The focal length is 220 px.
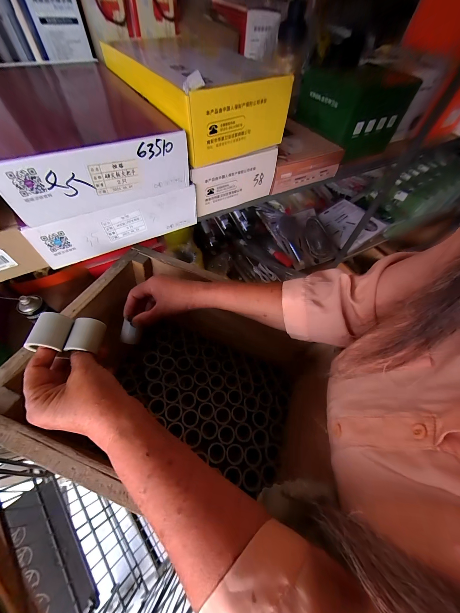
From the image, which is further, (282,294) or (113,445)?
(282,294)

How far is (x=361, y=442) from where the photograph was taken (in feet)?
0.639

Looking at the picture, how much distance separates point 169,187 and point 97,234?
0.125 metres

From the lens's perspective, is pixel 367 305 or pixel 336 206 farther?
pixel 336 206

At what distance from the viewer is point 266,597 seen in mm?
139

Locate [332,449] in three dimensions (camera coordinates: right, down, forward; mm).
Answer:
(102, 142, 223)

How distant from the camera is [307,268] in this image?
1.001 meters

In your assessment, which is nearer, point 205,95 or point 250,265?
point 205,95

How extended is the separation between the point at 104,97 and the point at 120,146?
0.537m

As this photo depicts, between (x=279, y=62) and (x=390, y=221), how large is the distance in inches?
35.15

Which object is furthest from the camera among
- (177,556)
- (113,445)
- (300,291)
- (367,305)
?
(300,291)

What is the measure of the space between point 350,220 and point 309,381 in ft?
3.245

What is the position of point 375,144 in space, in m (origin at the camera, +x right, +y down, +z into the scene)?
(0.362, -0.404, 0.558)

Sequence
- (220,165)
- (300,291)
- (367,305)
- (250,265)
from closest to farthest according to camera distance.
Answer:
(367,305)
(300,291)
(220,165)
(250,265)

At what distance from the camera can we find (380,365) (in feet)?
0.715

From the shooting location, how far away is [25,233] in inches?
10.95

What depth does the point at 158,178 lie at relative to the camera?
312 mm

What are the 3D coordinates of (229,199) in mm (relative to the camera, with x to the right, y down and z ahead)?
(-1, -201, 421)

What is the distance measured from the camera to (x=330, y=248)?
108.7 centimetres

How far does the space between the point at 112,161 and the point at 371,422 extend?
391mm

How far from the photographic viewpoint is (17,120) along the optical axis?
0.505 m

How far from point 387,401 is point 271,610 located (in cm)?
16.8

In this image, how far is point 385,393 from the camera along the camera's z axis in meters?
0.210
